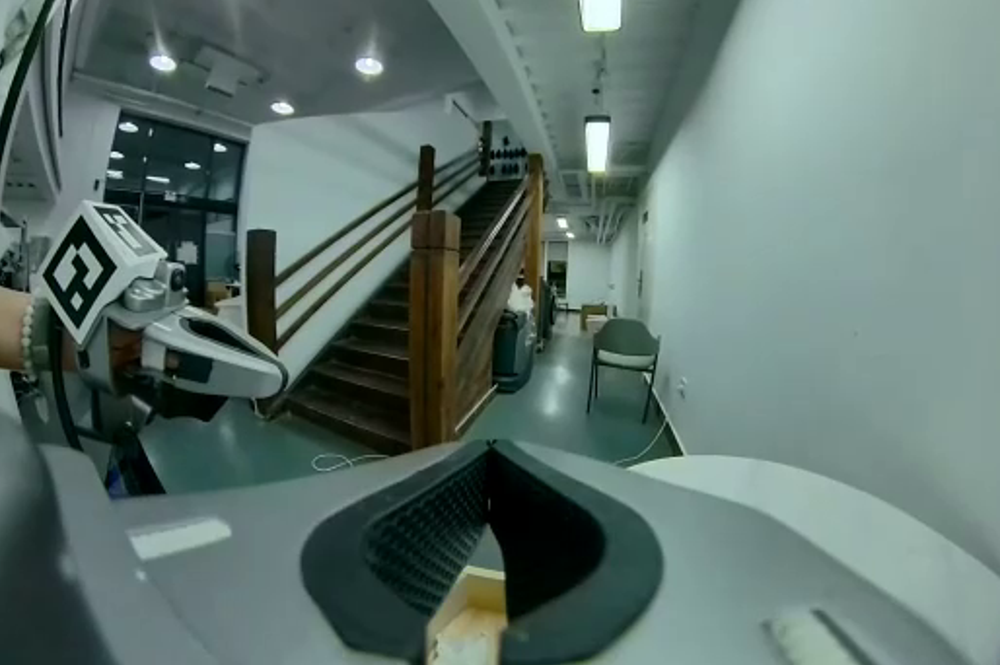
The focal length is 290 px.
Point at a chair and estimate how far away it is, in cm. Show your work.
Location: (617, 354)
Edge pixels: (591, 364), (655, 372)
Span in pixels = sqrt((655 - 591)^2 + (372 - 364)^2) = 64 px
Real span: about 46.4 cm
Depth = focal length * real span / span in pixels = 290 * 46.4 / 64 = 210.2 cm
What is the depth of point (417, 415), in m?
1.174
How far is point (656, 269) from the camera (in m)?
2.438
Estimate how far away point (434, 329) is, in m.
1.128
